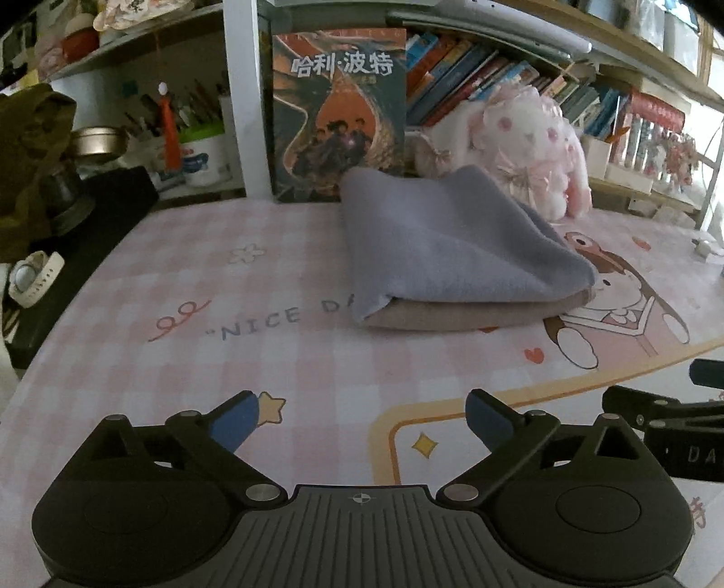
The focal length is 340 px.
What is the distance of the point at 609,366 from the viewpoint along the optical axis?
214 mm

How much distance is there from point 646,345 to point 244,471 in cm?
32.9

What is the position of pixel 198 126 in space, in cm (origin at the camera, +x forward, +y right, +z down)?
(46.2, -27.8, -31.4)

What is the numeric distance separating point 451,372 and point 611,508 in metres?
0.174

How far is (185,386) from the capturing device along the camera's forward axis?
0.680 ft

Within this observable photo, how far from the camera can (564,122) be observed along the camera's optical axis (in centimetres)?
33.1

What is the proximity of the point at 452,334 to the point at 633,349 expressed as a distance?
17.3 cm

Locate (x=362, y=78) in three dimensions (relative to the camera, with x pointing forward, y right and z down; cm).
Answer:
(33.4, 0.0, -27.7)

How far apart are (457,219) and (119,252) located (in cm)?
40.7

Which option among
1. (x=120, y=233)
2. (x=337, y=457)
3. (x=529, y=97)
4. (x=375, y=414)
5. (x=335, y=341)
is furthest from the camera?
(x=120, y=233)

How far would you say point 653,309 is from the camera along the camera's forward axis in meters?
0.265

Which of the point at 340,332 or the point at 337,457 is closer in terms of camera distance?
the point at 337,457

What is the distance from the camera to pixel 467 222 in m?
0.284

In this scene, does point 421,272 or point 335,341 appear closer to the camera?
point 421,272

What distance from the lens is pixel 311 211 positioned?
0.402 meters

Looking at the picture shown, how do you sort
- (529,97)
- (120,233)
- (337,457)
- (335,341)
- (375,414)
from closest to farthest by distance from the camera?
(337,457) → (375,414) → (335,341) → (529,97) → (120,233)

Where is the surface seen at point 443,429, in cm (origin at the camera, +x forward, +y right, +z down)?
(18.7, 4.7, 6.9)

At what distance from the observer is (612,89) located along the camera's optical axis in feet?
1.319

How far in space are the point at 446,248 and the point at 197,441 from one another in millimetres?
199

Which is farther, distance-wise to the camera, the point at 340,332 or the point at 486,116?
the point at 486,116

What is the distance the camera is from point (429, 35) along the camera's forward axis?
37.1cm

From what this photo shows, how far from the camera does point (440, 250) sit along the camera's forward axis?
8.94 inches

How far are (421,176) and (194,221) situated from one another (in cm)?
31.4
